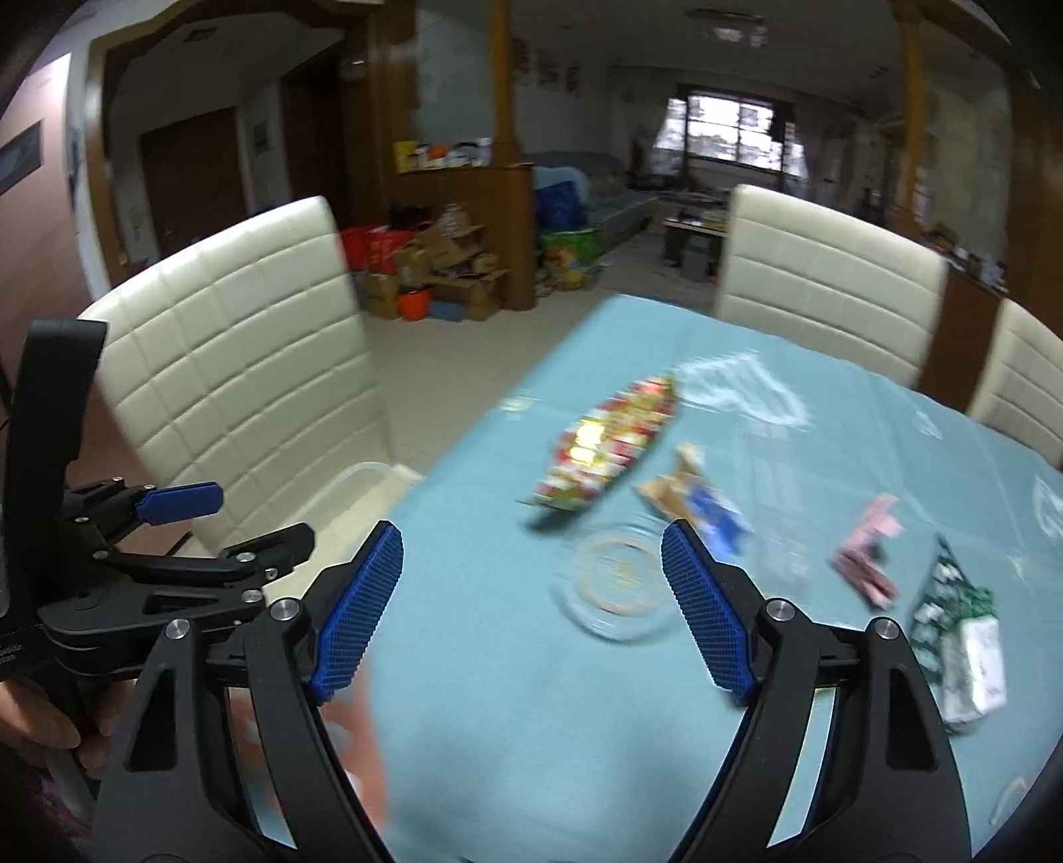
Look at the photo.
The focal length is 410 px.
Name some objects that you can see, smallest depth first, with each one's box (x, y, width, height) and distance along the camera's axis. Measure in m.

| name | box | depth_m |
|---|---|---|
| clear glass plate | [553, 518, 125, 123] | 0.237 |
| white chair | [81, 198, 338, 400] | 0.433 |
| white chair | [714, 185, 233, 201] | 0.495 |
| clear plastic bottle | [436, 203, 25, 34] | 2.026 |
| cardboard box | [417, 225, 64, 46] | 2.075 |
| cardboard box | [392, 244, 39, 44] | 2.136 |
| cardboard box | [472, 253, 27, 21] | 2.148 |
| cardboard box | [430, 270, 78, 51] | 2.168 |
| orange bucket | [397, 289, 34, 32] | 2.259 |
| cardboard box | [362, 273, 37, 29] | 2.276 |
| cardboard box | [365, 297, 35, 22] | 2.313 |
| green bag | [540, 228, 61, 39] | 2.431 |
| gray sofa | [525, 151, 133, 101] | 3.236 |

